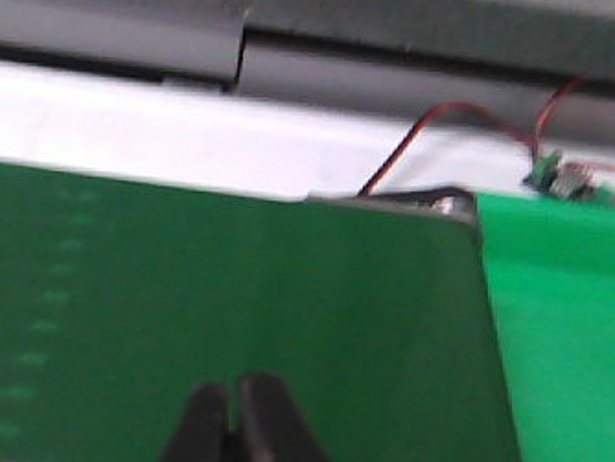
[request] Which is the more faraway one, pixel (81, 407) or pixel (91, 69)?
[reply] Pixel (91, 69)
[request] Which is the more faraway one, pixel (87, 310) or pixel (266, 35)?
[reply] Pixel (266, 35)
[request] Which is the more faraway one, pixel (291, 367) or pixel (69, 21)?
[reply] Pixel (69, 21)
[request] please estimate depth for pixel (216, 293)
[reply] ~13.6 in
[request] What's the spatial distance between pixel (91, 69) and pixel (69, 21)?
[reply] ~1.4 in
